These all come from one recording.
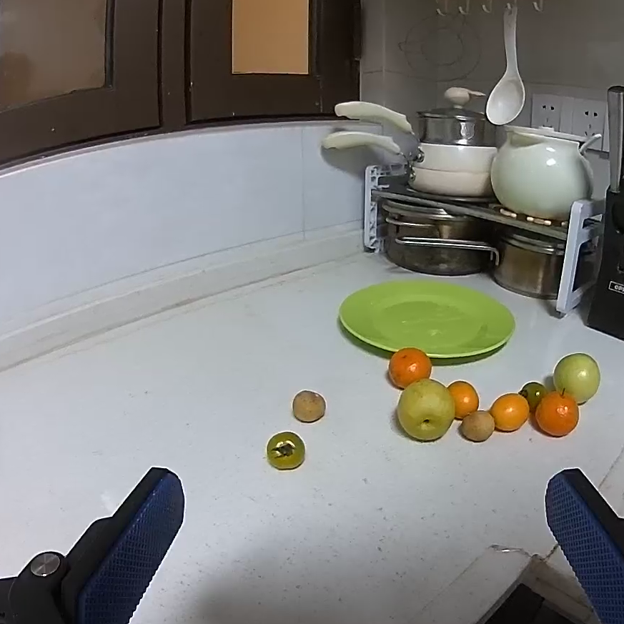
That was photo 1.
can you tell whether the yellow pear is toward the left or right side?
Right.

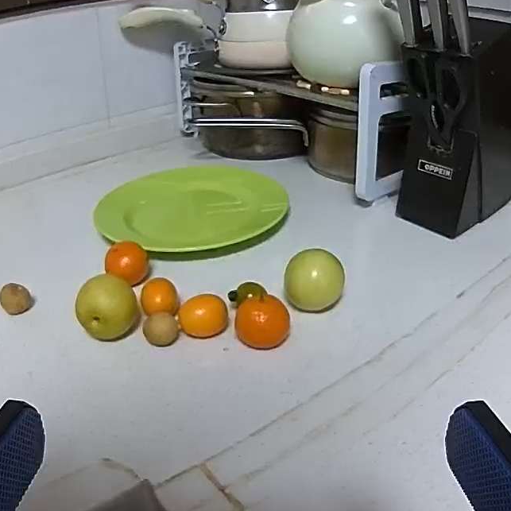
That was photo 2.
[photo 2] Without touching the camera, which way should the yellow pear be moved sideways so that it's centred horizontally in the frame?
Right.

